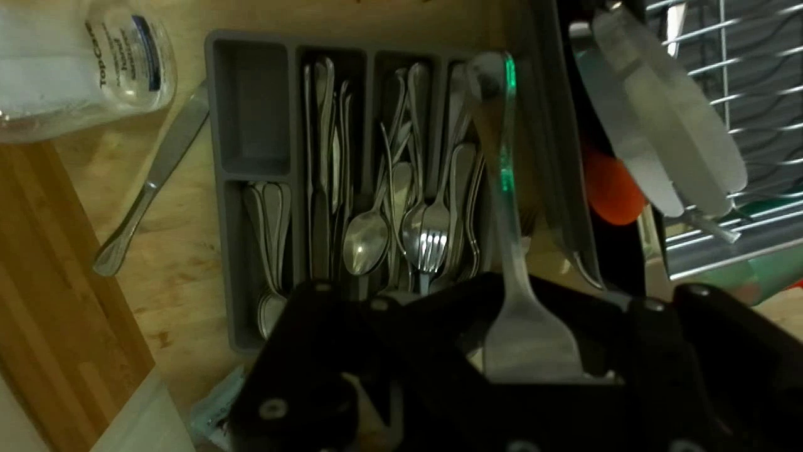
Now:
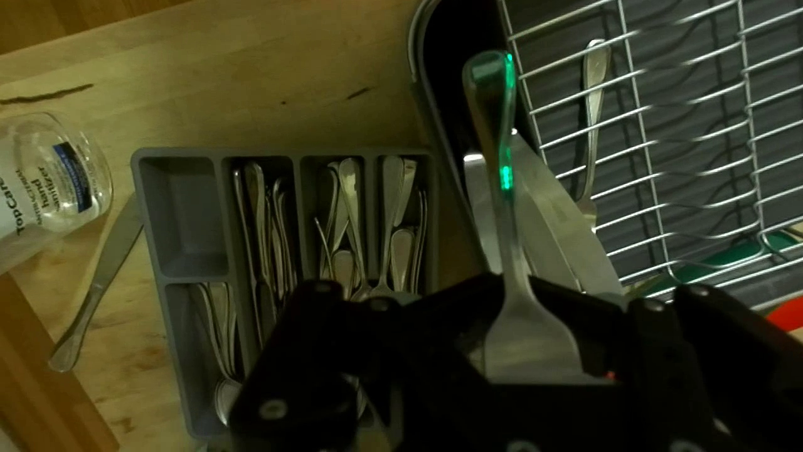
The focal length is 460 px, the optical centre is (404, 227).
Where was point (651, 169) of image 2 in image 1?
[727, 93]
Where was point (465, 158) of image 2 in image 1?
[572, 28]
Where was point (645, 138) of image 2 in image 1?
[728, 56]
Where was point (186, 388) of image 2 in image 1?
[232, 296]
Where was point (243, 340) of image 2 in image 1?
[296, 247]
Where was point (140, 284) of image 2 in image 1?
[193, 187]
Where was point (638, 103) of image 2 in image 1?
[725, 18]
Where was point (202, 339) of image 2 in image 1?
[251, 251]
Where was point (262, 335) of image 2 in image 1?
[312, 249]
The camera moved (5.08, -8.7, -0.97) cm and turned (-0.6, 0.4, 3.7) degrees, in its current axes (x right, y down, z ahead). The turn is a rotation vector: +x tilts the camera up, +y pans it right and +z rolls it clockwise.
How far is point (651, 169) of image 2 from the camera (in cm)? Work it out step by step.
Match in image 1: (727, 93)
Lens distortion: small
Corrected for the turn = (727, 93) rotated by (0.6, -0.4, -3.7) degrees = (714, 68)
Shift in y = 68 - 169 = -101 px
Pixels from centre = 68 - 227 = -159 px
Depth = (focal length · move down - pixels from centre · move ahead) / shift = (460 · (-8.7) - (-159) · (-0.97)) / (-101) = (-4002 - 154.23) / (-101) = -4156.23 / (-101) = 41.2 cm
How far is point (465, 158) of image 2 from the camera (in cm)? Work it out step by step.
Match in image 1: (572, 28)
Lens distortion: small
Corrected for the turn = (572, 28) rotated by (0.6, -0.4, -3.7) degrees = (556, 12)
Shift in y = 12 - 158 = -146 px
Pixels from centre = 12 - 227 = -215 px
Depth = (focal length · move down - pixels from centre · move ahead) / shift = (460 · (-8.7) - (-215) · (-0.97)) / (-146) = (-4002 - 208.55) / (-146) = -4210.55 / (-146) = 28.8 cm
